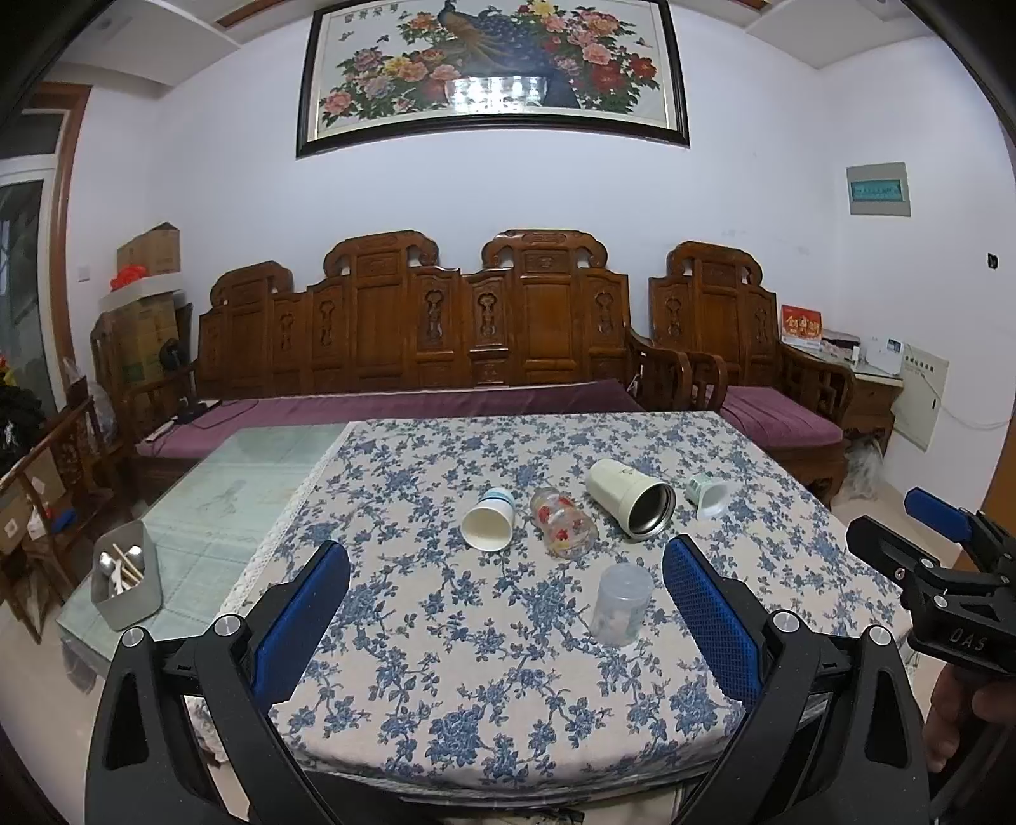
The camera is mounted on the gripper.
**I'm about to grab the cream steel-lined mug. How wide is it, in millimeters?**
79 mm

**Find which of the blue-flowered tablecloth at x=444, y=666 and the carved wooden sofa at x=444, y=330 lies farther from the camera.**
the carved wooden sofa

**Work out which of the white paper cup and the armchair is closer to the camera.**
the white paper cup

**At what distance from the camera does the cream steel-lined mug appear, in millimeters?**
508 mm

